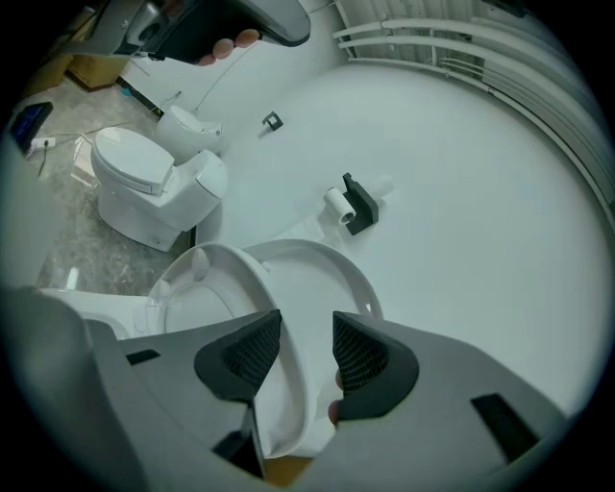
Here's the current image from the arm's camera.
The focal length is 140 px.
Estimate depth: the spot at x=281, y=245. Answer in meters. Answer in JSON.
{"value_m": 0.281}
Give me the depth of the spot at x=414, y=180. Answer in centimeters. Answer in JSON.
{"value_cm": 41.9}
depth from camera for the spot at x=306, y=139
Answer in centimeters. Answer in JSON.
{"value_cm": 75.6}
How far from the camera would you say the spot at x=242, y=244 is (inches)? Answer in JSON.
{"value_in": 26.2}
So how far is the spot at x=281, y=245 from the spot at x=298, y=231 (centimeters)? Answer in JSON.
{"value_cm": 20.6}
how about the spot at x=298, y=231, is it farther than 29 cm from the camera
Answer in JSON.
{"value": true}
